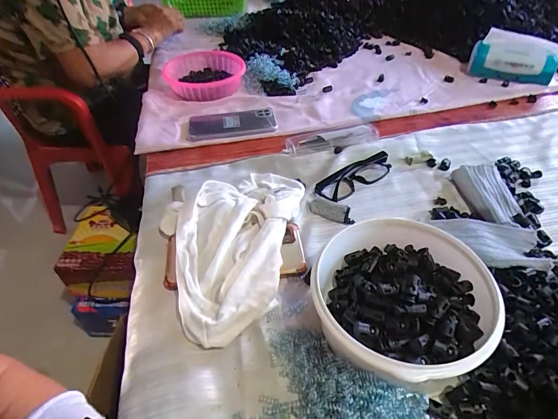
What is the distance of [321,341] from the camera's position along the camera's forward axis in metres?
0.35

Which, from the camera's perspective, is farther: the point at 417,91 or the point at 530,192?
the point at 417,91

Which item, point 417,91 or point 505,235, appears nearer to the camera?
point 505,235

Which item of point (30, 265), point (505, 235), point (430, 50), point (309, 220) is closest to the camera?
point (505, 235)

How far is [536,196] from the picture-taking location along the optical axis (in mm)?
500

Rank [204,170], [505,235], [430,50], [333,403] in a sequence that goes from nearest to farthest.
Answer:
1. [333,403]
2. [505,235]
3. [204,170]
4. [430,50]

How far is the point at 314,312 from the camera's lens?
381mm

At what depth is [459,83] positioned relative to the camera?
2.621ft

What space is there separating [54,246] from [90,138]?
0.75 meters

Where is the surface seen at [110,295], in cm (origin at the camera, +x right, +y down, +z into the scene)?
(-40.6, 20.6, 85.4)

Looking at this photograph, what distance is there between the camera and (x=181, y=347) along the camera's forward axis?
0.36 metres

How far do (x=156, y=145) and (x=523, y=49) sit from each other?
0.79 m

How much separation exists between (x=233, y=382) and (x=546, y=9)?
3.712 ft

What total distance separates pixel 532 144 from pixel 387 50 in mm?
587

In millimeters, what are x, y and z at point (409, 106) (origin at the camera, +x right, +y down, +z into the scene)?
(274, -216, 745)

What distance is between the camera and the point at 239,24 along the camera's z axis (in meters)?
1.13

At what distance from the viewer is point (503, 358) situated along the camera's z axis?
315mm

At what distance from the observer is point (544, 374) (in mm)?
294

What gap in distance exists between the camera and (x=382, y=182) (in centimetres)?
55.0

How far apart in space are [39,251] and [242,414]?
1446 millimetres

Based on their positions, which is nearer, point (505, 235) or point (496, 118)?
point (505, 235)

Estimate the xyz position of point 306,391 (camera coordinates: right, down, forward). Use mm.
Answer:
(24, 165, 322)

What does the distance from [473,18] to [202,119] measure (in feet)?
2.53
